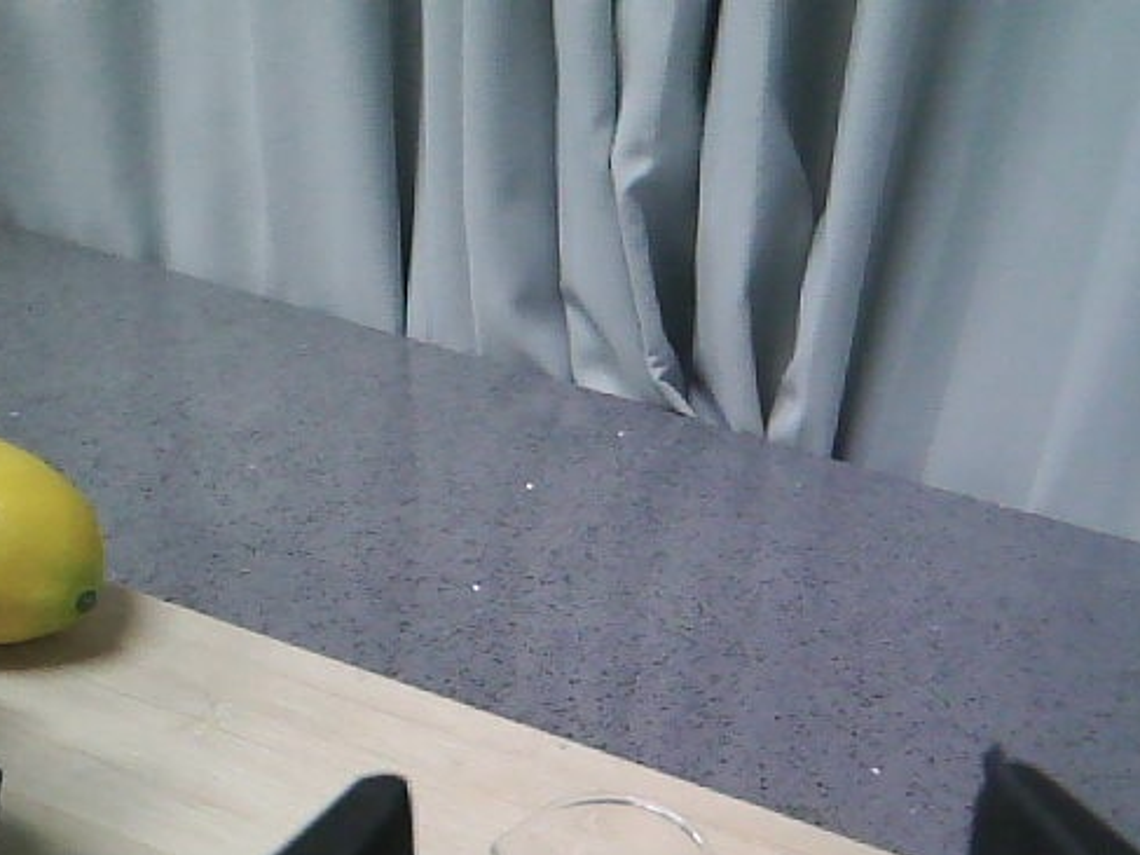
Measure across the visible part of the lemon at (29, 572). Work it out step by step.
Real size ≈ 6.2 cm
Endpoints: (29, 453), (29, 640)
Size in the image = 640 - 453 = 187 px
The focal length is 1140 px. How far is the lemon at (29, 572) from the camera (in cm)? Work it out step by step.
Depth = focal length * real size / size in the image = 1140 * 6.2 / 187 = 37.8 cm
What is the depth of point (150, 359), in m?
0.65
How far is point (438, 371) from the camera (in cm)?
69.4
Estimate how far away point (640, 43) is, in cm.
57.9
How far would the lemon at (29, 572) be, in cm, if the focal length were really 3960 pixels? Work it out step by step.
Depth = focal length * real size / size in the image = 3960 * 6.2 / 187 = 131.3 cm
